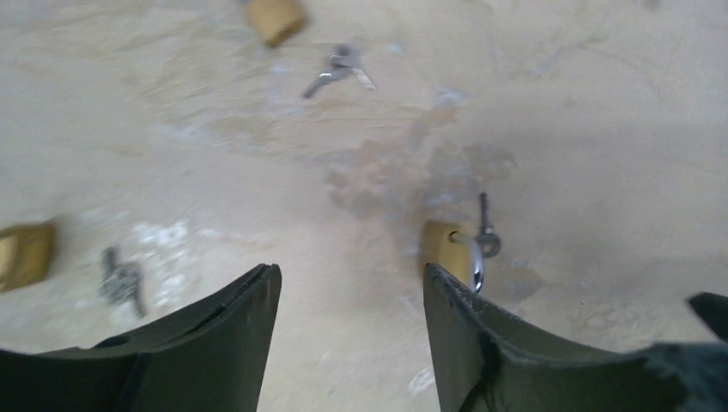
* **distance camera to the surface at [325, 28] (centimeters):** 23.6
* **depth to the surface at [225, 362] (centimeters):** 8.7
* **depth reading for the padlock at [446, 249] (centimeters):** 19.8
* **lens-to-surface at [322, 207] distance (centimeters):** 23.8
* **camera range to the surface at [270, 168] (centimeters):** 23.4
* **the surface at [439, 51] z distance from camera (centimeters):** 24.3
